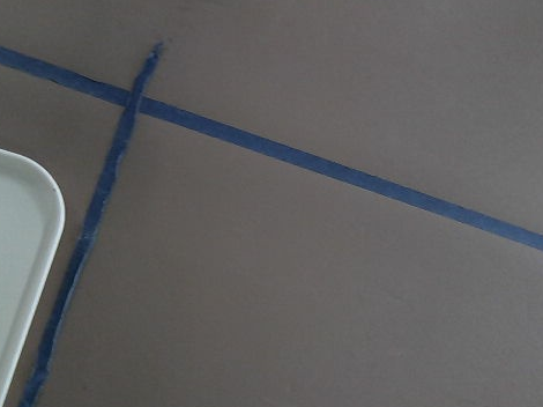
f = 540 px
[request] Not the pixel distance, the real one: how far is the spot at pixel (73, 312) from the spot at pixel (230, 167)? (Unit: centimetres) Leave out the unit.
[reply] 12.3
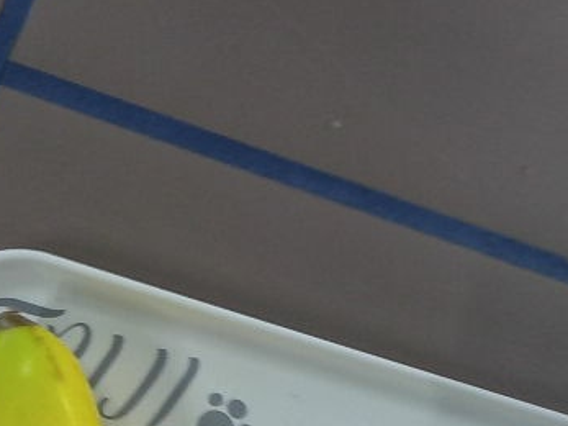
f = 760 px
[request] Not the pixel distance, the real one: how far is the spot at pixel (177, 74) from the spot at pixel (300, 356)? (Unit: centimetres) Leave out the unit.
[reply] 11.6
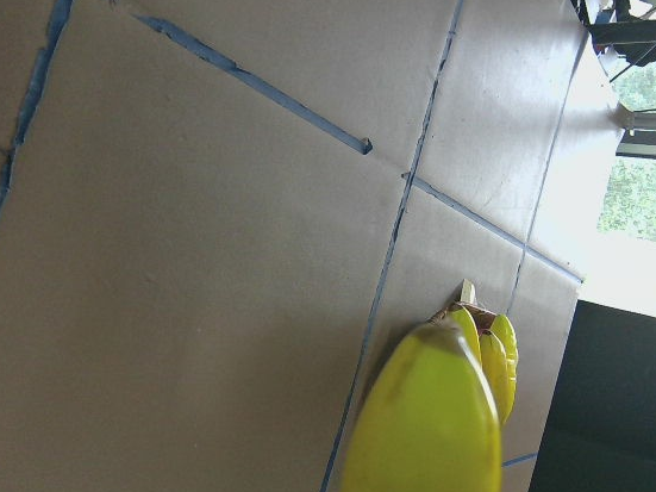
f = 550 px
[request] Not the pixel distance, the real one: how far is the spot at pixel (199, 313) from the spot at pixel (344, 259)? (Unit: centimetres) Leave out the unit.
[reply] 17.6
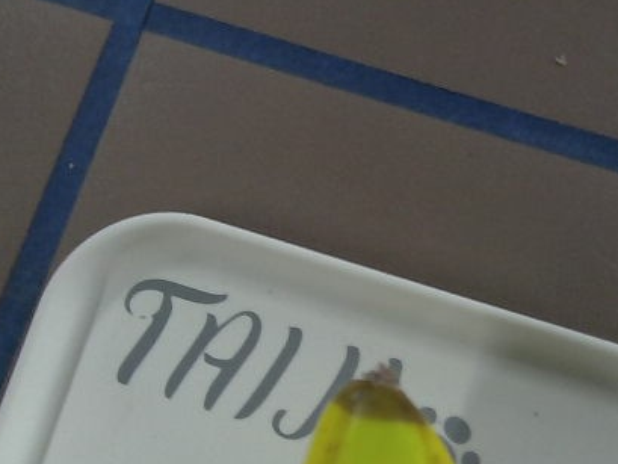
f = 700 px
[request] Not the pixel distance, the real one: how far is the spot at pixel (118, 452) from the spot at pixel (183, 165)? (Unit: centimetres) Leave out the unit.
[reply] 8.2
